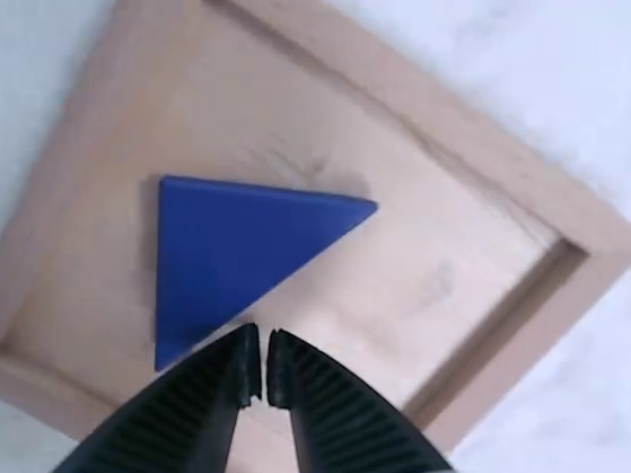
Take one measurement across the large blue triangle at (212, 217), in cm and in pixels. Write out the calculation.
Real size ≈ 3.6 cm
Edge pixels: (183, 178), (268, 291)
Size in the image = √((268 − 183)² + (291 − 178)²) = 141 px
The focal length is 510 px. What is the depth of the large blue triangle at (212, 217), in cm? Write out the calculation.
Distance = focal length × real size ÷ size in the image = 510 × 3.6 ÷ 141 = 13.0 cm
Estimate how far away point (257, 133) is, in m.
0.129
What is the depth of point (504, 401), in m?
0.150
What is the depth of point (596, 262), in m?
0.126
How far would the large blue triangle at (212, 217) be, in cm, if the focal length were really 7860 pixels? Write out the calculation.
Distance = focal length × real size ÷ size in the image = 7860 × 3.6 ÷ 141 = 200.7 cm
